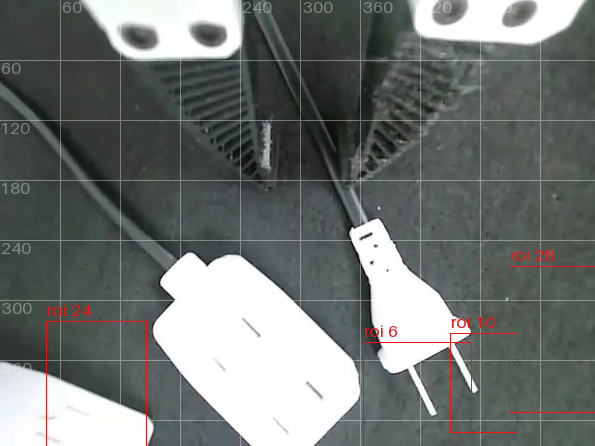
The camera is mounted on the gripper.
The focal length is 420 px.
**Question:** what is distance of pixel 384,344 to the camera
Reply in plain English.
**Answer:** The camera is 117 mm from pixel 384,344.

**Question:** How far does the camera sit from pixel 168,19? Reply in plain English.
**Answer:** Approximately 75 mm.

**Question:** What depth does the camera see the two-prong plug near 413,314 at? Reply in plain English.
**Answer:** Depth: 113 mm.

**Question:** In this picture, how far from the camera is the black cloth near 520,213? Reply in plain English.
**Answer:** Around 121 mm.

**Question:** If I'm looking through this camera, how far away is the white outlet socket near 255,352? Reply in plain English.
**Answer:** Around 104 mm.

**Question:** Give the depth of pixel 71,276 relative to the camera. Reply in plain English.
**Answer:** Around 118 mm.

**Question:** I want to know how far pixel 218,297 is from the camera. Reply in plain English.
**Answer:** It's 107 mm away.

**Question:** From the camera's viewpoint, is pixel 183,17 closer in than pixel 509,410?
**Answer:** Yes

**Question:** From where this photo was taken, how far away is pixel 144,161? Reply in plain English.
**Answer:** 119 mm.

